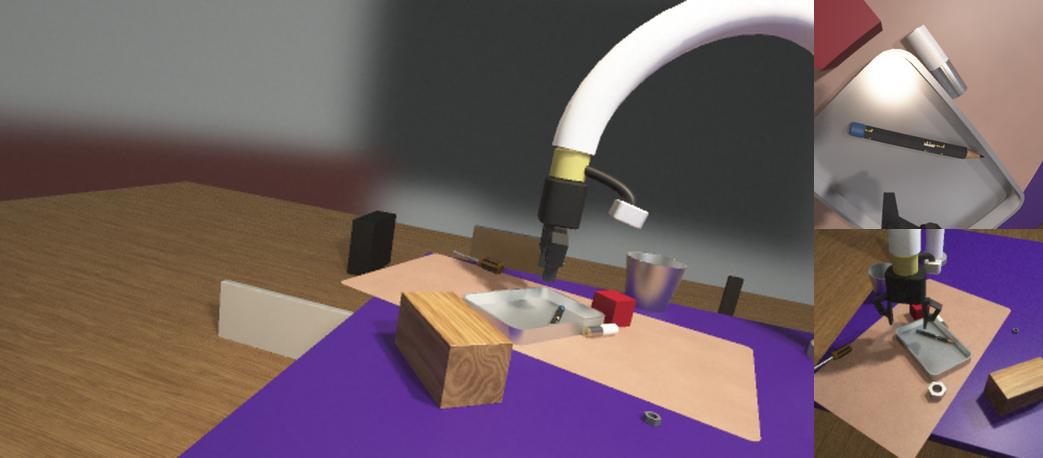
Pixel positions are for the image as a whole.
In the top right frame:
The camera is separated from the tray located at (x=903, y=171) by 16 cm.
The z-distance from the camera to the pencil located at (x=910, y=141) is 14 cm.
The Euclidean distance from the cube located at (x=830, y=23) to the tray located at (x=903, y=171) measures 11 cm.
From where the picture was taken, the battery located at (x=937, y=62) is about 13 cm away.
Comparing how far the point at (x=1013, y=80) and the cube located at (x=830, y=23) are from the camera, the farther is the point at (x=1013, y=80).
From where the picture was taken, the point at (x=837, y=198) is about 15 cm away.
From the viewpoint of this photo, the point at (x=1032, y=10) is 15 cm away.
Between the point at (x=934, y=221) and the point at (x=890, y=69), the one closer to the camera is the point at (x=890, y=69).
